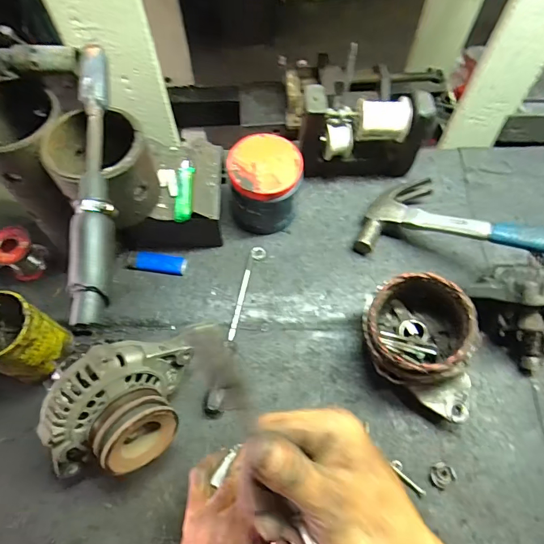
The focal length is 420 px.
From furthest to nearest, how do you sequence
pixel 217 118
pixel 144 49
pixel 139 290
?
pixel 217 118, pixel 144 49, pixel 139 290

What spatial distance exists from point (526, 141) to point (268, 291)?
1.593 ft

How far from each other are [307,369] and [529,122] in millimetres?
519

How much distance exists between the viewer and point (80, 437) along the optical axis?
40.6cm

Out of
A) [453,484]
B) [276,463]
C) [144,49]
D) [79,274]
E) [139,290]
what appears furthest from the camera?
[144,49]

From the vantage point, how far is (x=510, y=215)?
619 millimetres

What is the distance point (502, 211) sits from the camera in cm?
62.5

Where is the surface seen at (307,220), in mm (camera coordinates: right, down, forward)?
(52, -76, 611)

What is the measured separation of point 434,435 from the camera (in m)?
0.482

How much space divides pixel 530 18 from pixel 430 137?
0.442 metres

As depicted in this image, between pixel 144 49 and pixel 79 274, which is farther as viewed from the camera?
pixel 144 49

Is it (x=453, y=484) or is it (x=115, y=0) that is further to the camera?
(x=115, y=0)

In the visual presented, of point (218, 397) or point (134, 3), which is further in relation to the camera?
point (134, 3)

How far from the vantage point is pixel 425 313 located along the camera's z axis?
512 millimetres

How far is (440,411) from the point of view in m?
0.462

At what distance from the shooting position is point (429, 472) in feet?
1.525

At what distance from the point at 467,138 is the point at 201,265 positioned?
0.624 metres

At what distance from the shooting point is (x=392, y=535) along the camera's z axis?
0.733 feet

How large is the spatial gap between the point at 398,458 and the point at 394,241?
0.935ft

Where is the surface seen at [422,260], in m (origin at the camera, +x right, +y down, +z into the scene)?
(0.210, -0.016, 0.582)

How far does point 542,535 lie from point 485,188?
0.459m

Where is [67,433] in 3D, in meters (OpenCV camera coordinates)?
(-0.195, 0.154, 0.398)

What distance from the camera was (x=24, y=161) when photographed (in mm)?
386
